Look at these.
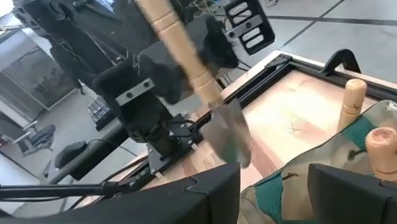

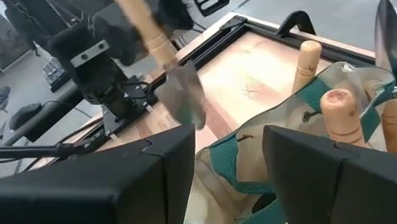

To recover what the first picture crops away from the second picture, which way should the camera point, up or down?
down
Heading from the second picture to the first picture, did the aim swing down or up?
up
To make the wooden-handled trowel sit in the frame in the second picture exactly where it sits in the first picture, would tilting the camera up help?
yes
